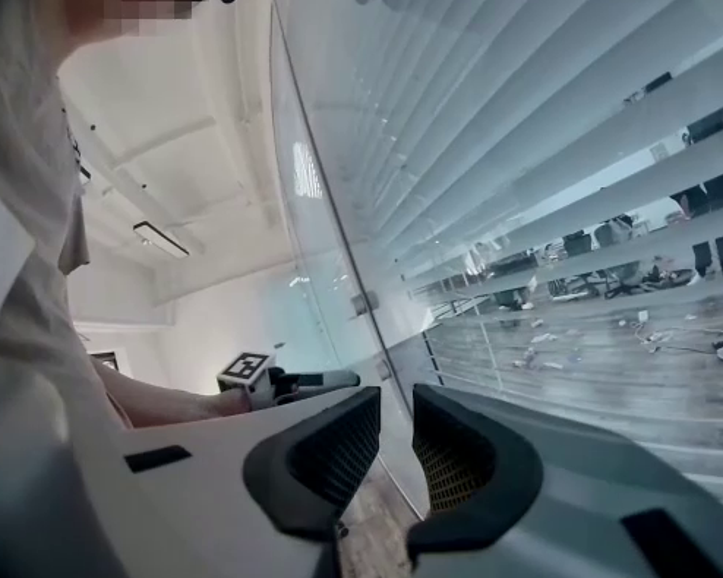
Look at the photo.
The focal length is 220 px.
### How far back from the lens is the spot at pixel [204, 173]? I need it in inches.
101.3

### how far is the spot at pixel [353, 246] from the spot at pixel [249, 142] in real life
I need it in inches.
121.7

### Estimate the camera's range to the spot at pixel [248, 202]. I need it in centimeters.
348.7

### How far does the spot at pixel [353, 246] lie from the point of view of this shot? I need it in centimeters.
33.8

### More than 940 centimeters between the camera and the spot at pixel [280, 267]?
No

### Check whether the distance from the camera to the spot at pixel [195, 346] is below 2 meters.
No

